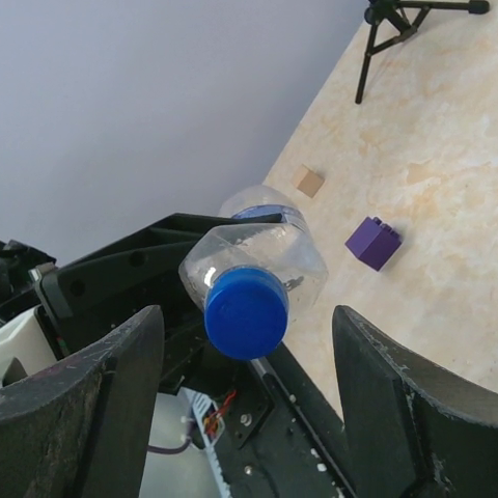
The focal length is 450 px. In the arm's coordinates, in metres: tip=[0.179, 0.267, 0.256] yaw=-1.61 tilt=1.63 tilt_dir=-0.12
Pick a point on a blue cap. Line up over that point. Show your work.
Blue cap: pixel (246, 301)
Going straight down, the gripper lands at: (269, 324)
Offset right in the picture ≈ -0.002 m
Offset up in the picture ≈ 0.008 m
Picture right, in the arm's axes = (cos(yaw), sin(yaw)) = (cos(-1.61), sin(-1.61)) = (-0.039, -0.999)
Picture up, in the arm's axes = (-sin(yaw), cos(yaw)) = (0.999, -0.039)
Move = offset right × picture right + offset up × picture up = -0.002 × (-0.039, -0.999) + 0.008 × (0.999, -0.039) = (0.008, 0.002) m
Goal = tip + move = (0.179, 0.267) + (0.008, 0.002) = (0.187, 0.269) m
Length of the move = √(0.008² + 0.002²) = 0.008 m
Already lined up (within 0.02 m)? 0.008 < 0.02, so yes
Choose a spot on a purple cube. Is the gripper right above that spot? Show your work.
Purple cube: pixel (375, 241)
Going straight down, the gripper lands at: (269, 324)
Offset right in the picture ≈ -0.059 m (measured in the arm's xy plane; from this camera angle, the point appears right of the landing spot)
Offset up in the picture ≈ 0.231 m
Picture right, in the arm's axes = (cos(yaw), sin(yaw)) = (cos(-1.61), sin(-1.61)) = (-0.039, -0.999)
Picture up, in the arm's axes = (-sin(yaw), cos(yaw)) = (0.999, -0.039)
Move = offset right × picture right + offset up × picture up = -0.059 × (-0.039, -0.999) + 0.231 × (0.999, -0.039) = (0.233, 0.050) m
Goal = tip + move = (0.179, 0.267) + (0.233, 0.050) = (0.412, 0.317) m
Length of the move = √(0.233² + 0.050²) = 0.238 m
Lined up (within 0.02 m)? 0.238 ≥ 0.02, so no
